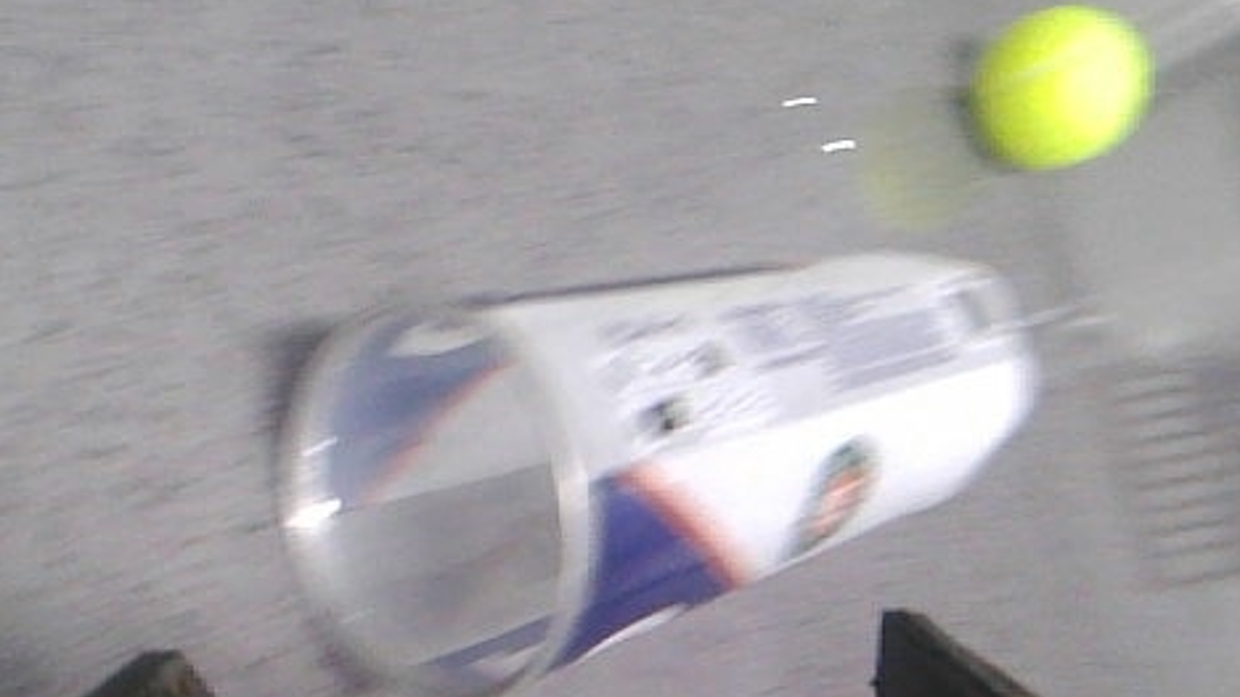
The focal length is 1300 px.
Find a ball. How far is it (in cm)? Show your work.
Location: (1061, 86)
Edge pixels: (971, 87), (1151, 87)
Size in the image = 1151 - 971 = 180 px
Actual size ≈ 7.5 cm
Distance = focal length * actual size / size in the image = 1300 * 7.5 / 180 = 54.2 cm
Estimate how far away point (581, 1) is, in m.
0.39
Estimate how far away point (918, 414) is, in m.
0.29
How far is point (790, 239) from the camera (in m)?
0.44
